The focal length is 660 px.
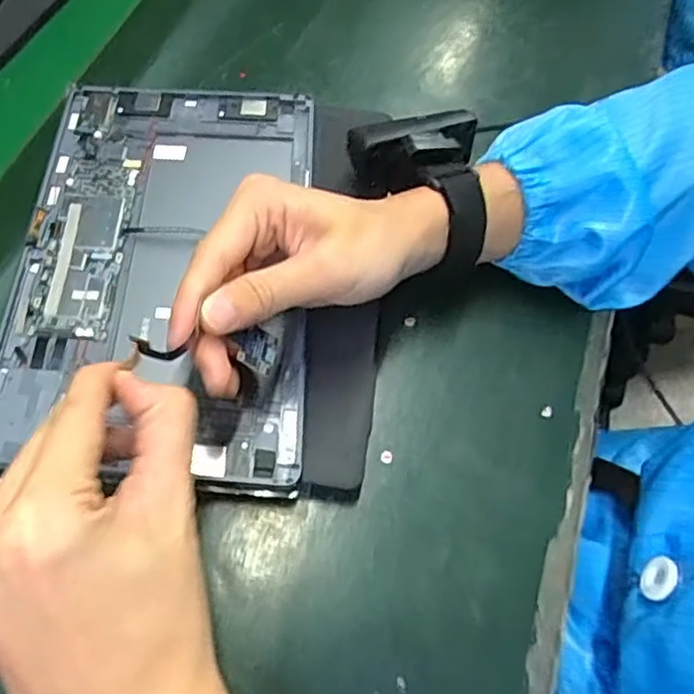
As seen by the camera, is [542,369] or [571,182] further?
[542,369]

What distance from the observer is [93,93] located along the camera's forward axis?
0.412 meters

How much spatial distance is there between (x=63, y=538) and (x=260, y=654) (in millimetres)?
164

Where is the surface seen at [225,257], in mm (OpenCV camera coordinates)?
(-54, -40, 283)

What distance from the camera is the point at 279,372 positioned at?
35.2 cm

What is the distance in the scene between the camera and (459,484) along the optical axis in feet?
1.192

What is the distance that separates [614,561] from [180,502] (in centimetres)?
29.4

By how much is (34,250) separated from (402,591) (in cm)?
26.9

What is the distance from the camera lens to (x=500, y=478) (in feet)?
1.207

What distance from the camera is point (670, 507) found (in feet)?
1.142

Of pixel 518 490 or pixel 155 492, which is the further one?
pixel 518 490

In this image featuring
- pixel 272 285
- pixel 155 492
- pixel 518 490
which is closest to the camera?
pixel 155 492

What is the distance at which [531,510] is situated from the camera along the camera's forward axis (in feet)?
1.201

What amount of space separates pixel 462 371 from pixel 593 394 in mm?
69

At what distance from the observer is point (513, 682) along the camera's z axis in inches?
13.12

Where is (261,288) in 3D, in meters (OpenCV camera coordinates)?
(-0.038, -0.026, 0.283)

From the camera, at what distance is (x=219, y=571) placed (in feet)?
1.080

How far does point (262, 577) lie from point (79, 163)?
0.878 ft

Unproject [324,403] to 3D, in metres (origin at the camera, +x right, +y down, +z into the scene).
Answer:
(-0.014, 0.028, 0.355)

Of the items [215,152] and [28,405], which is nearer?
[28,405]

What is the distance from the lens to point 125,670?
200mm

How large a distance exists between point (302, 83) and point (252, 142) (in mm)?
84

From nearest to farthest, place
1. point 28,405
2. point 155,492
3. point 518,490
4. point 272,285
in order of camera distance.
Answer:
1. point 155,492
2. point 272,285
3. point 28,405
4. point 518,490
